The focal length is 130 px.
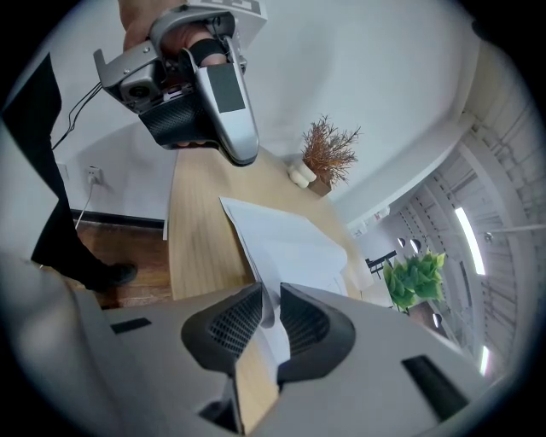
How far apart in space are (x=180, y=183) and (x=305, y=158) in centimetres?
42.4

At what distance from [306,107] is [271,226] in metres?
0.51

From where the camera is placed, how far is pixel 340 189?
1.09 metres

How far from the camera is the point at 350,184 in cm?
107.7

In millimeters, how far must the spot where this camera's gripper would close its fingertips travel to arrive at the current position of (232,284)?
39

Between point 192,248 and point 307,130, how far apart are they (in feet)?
2.04

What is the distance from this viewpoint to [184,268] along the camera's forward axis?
100 mm

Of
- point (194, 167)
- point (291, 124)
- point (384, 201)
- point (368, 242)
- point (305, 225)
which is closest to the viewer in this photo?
point (194, 167)

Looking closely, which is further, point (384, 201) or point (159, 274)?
point (384, 201)

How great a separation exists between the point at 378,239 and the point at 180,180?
19.000ft

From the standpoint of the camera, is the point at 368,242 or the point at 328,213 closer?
the point at 328,213

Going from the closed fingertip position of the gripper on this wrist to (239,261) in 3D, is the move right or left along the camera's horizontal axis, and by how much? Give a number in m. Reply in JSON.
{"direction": "left", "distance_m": 0.030}

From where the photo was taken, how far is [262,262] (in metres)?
0.14

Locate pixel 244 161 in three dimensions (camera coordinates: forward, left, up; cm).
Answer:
(10.2, 2.2, 4.9)

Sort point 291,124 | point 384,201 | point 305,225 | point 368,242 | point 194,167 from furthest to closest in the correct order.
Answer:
1. point 368,242
2. point 384,201
3. point 291,124
4. point 305,225
5. point 194,167

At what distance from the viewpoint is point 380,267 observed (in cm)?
244.8

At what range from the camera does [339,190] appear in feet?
3.63

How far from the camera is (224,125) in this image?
7.7 centimetres

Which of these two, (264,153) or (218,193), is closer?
(218,193)

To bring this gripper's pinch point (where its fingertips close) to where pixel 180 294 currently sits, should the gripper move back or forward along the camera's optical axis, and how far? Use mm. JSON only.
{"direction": "back", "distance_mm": 21}

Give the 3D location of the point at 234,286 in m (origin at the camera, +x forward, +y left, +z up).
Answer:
(0.123, 0.038, -0.069)

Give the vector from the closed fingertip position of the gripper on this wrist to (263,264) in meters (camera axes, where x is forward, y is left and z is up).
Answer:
(0.033, 0.001, 0.003)

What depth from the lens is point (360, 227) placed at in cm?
171.6

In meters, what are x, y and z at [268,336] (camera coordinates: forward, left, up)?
(0.110, 0.003, -0.125)

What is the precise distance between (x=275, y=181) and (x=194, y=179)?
9.78 inches

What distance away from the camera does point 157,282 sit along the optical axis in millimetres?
532

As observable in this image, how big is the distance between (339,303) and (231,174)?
0.818 ft
